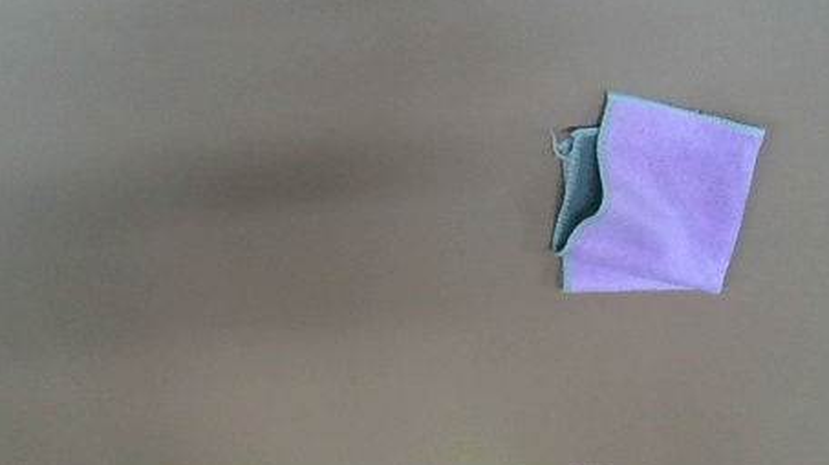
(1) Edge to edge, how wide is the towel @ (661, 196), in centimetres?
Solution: Roughly 13.1 cm.
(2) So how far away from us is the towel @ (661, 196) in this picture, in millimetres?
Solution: Somewhere near 491 mm.
